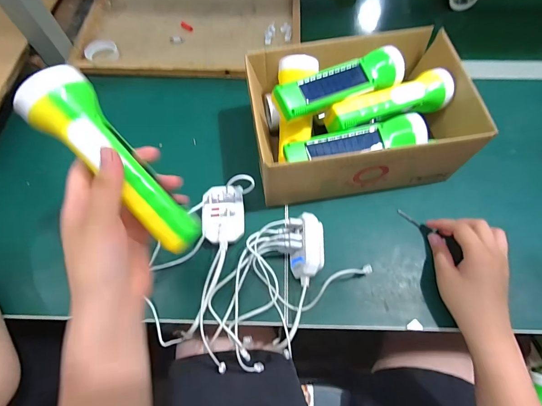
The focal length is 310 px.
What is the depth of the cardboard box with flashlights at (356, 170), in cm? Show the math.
Opposite edges: (255, 140), (486, 105)
Actual size ≈ 31.4 cm
Apparent size = sqrt((486 - 255)^2 + (140 - 105)^2) = 234 px
Depth = focal length * actual size / apparent size = 310 * 31.4 / 234 = 41.6 cm
